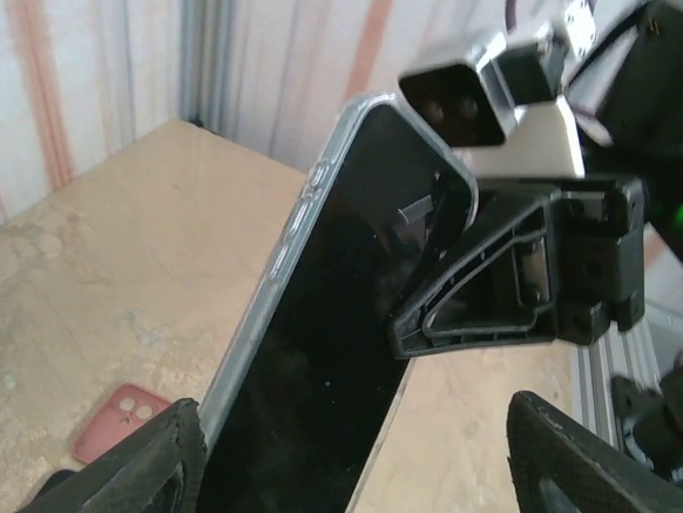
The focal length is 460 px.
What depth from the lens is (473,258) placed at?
0.570 feet

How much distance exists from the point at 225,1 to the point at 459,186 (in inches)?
26.18

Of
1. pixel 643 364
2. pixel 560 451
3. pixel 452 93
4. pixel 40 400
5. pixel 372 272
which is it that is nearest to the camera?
pixel 560 451

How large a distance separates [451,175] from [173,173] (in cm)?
58.1

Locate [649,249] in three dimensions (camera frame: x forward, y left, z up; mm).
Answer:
(702, -481, 11)

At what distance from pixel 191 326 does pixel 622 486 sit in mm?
480

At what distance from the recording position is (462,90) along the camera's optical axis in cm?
18.0

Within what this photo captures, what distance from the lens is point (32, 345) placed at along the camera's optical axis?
435 millimetres

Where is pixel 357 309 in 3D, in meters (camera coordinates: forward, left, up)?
(0.154, -0.005, -0.018)

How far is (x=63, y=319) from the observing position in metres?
0.46

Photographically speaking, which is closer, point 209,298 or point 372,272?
point 372,272

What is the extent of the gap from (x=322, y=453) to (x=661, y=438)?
1.641 feet

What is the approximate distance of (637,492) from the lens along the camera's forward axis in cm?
6.0

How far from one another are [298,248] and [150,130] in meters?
0.69

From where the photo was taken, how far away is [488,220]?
179 mm

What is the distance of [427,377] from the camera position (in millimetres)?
527

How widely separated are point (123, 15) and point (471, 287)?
590mm

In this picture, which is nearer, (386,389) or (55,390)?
(386,389)

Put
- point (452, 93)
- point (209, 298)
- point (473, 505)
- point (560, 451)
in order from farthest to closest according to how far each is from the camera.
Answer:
point (209, 298)
point (473, 505)
point (452, 93)
point (560, 451)

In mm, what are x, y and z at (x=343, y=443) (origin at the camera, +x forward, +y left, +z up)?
(161, -1, -66)

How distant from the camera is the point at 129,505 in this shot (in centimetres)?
6.7

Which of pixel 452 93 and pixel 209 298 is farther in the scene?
pixel 209 298

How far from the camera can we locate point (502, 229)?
172 mm
